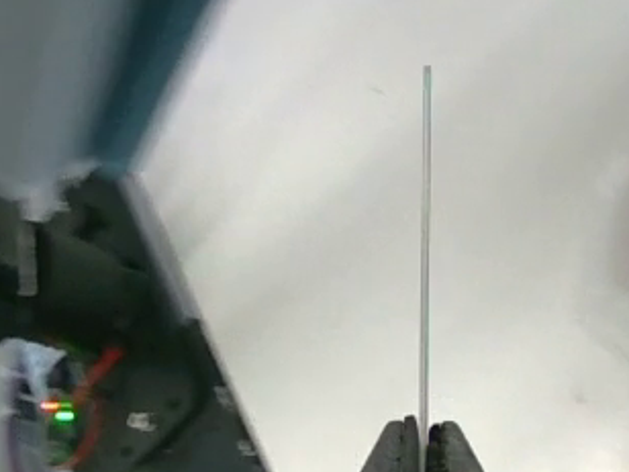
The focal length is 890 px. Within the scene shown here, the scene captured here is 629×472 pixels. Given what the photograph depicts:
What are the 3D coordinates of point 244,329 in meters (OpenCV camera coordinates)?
(-0.035, 0.049, 0.458)

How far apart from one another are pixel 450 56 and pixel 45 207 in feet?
0.92

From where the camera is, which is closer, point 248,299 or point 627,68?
point 627,68

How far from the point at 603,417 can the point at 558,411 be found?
1.9cm

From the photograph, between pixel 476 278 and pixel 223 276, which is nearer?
pixel 476 278

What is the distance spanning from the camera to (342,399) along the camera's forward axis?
401 millimetres

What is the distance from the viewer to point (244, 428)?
0.44 m

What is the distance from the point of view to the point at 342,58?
18.77 inches

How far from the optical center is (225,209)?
499 mm

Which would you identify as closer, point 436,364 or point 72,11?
point 72,11

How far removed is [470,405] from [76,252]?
233 millimetres

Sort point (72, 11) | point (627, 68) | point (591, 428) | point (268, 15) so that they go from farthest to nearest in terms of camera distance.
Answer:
point (268, 15), point (627, 68), point (591, 428), point (72, 11)

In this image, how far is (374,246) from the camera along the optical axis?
16.53 inches

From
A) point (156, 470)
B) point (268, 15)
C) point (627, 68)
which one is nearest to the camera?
point (627, 68)

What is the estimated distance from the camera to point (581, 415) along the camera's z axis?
12.75 inches

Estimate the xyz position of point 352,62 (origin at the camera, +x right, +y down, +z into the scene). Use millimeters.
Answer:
(22, -89, 471)

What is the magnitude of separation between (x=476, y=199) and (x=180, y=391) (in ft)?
0.60

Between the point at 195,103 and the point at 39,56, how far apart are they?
1.386 feet

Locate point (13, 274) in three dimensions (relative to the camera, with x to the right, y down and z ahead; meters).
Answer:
(-0.136, 0.019, 0.427)

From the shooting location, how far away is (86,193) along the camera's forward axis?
0.57 m

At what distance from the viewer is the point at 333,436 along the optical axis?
398mm

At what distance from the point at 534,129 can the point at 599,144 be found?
3.3 cm

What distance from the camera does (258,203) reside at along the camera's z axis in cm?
48.3
